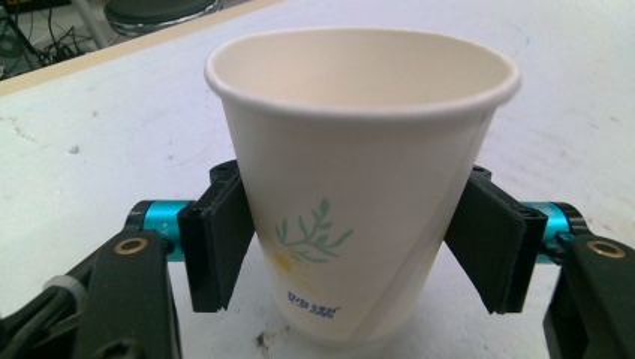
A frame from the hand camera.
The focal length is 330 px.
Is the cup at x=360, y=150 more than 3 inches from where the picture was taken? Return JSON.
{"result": false}
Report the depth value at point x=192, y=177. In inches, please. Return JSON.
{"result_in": 6.5}
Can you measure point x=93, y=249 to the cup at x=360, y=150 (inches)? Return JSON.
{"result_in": 5.3}
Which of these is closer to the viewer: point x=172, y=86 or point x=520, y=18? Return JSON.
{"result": "point x=172, y=86"}
